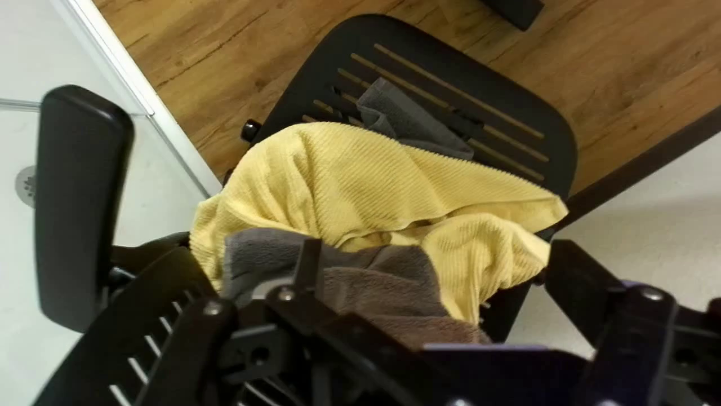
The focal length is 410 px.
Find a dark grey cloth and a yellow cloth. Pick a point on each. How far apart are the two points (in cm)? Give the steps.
Dark grey cloth: at (394, 116), depth ≈ 58.4 cm
Yellow cloth: at (331, 184), depth ≈ 52.2 cm
Difference in the image plane ≈ 13.0 cm
Depth difference = 58.4 − 52.2 = 6.2 cm
Distance = √(difference in the image plane² + depth difference²) = √(13.0² + 6.2²) = 14.4 cm
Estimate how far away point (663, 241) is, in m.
0.78
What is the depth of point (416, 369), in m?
0.08
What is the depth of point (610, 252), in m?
0.84
